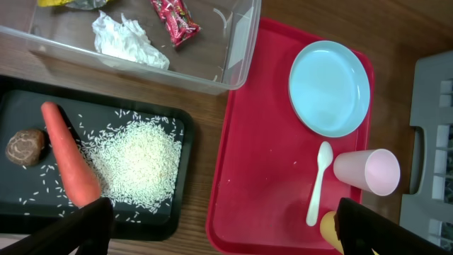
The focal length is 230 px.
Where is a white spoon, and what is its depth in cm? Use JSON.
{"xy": [326, 153], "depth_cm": 43.6}
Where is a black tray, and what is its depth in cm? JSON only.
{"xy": [24, 94], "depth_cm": 31.2}
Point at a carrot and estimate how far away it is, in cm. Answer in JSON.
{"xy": [81, 183], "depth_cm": 29.3}
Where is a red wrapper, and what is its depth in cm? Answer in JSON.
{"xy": [172, 10], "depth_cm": 35.0}
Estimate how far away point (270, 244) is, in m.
0.398
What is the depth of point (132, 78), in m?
0.356
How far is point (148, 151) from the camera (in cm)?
35.0
